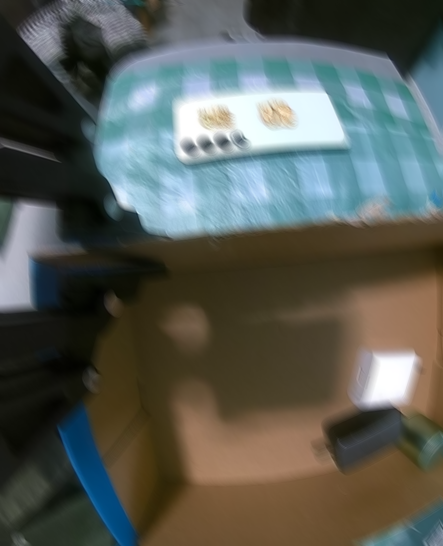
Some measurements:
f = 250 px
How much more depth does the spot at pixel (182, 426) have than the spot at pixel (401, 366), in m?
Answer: Roughly 0.036 meters.
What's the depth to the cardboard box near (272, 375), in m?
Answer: Roughly 0.188 meters.
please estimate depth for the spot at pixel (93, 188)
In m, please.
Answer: Roughly 0.067 meters.
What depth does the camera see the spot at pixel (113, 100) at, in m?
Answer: Roughly 0.211 meters.
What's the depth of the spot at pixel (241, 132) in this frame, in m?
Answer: Roughly 0.195 meters.
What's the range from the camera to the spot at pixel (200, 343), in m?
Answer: Roughly 0.192 meters.
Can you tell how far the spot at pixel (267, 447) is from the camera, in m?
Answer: Roughly 0.185 meters.
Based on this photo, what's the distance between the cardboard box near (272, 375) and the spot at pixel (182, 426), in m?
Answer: Roughly 0.093 meters.
